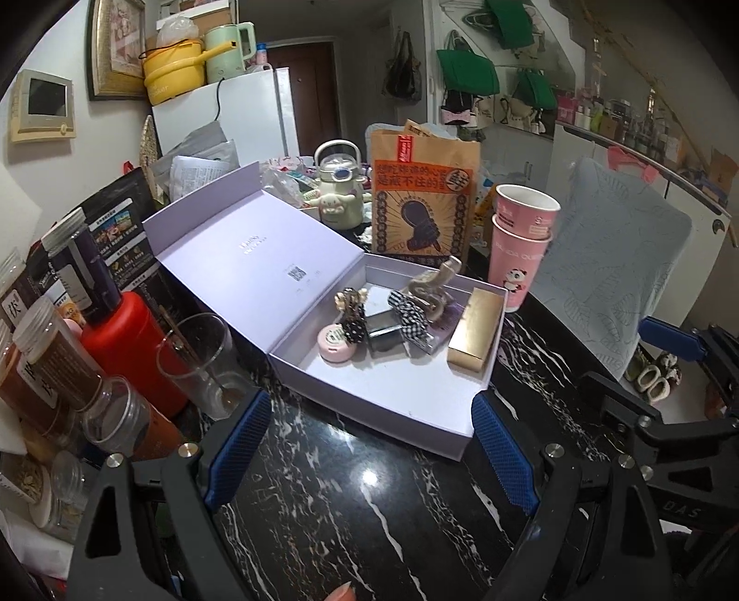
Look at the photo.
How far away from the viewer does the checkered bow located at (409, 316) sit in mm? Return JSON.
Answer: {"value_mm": 342}
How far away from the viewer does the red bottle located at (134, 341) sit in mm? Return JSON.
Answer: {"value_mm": 220}
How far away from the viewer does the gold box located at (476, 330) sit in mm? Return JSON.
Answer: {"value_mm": 317}
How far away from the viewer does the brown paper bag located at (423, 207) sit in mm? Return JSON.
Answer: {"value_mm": 391}
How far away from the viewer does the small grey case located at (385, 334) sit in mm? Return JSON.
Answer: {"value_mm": 339}
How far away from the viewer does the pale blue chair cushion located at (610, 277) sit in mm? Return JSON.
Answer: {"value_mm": 618}
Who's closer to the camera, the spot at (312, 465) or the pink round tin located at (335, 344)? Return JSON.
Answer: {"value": "spot at (312, 465)"}
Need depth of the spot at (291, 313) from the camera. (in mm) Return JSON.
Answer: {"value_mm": 330}
